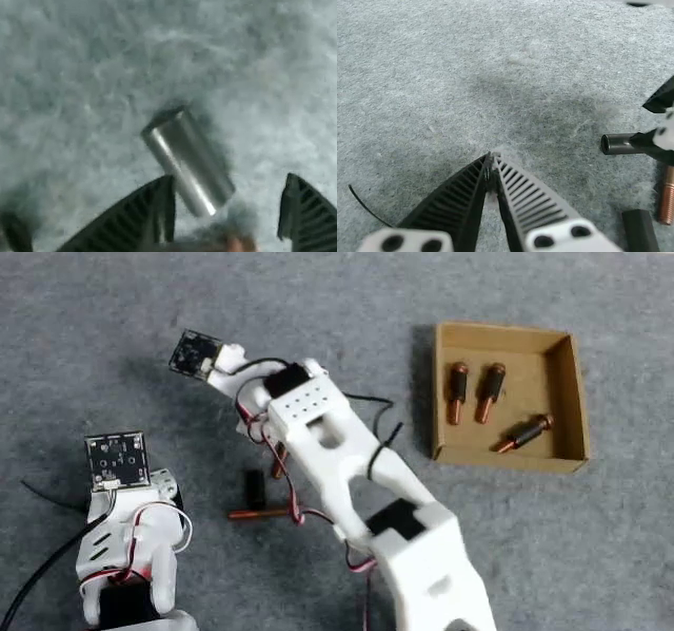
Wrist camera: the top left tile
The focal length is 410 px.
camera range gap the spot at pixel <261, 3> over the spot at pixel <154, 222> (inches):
1.4
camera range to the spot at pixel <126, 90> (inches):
5.5
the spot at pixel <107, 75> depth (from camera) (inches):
5.5
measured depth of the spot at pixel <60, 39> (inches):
5.4
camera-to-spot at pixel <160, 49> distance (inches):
5.5
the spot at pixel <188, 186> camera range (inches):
5.3
